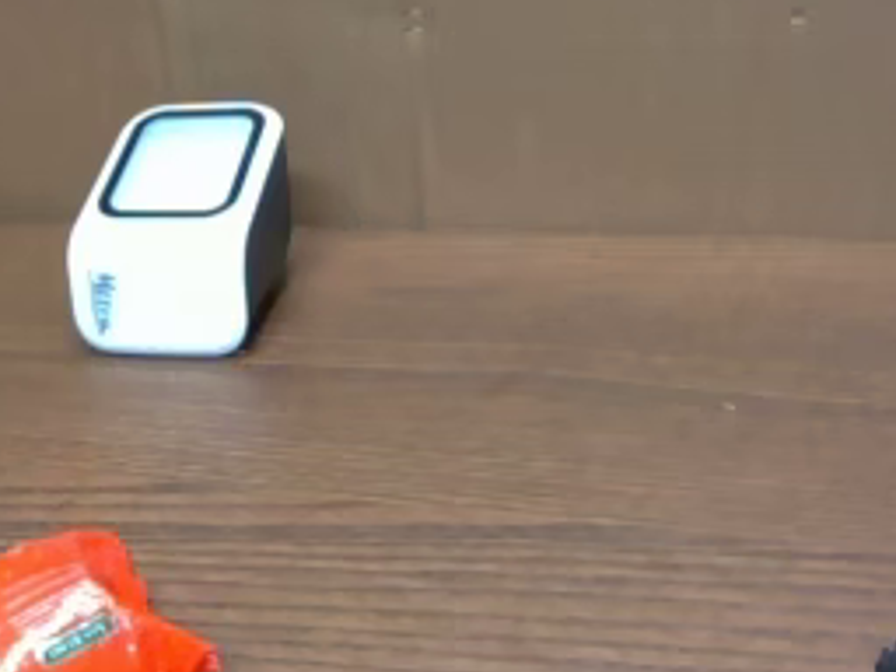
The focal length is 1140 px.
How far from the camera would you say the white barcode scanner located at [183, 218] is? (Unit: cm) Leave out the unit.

53.8

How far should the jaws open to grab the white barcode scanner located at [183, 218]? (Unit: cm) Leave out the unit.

10.6

